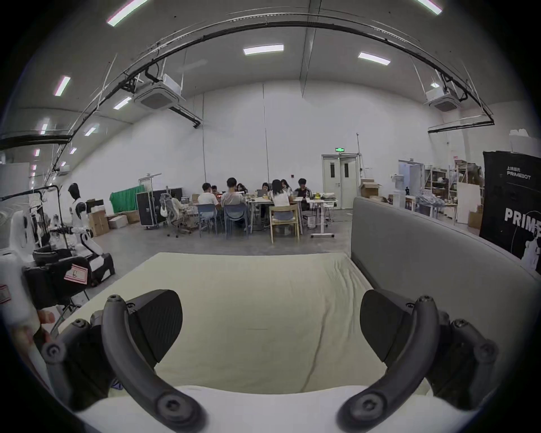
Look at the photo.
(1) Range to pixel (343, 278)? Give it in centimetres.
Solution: 96.8 centimetres.
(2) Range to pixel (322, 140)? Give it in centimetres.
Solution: 542.0 centimetres.
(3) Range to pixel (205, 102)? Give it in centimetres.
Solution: 529.0 centimetres.
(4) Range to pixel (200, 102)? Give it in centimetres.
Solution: 528.8 centimetres.
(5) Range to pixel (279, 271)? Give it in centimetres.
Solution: 116.1 centimetres.
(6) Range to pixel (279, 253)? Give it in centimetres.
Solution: 260.1 centimetres.
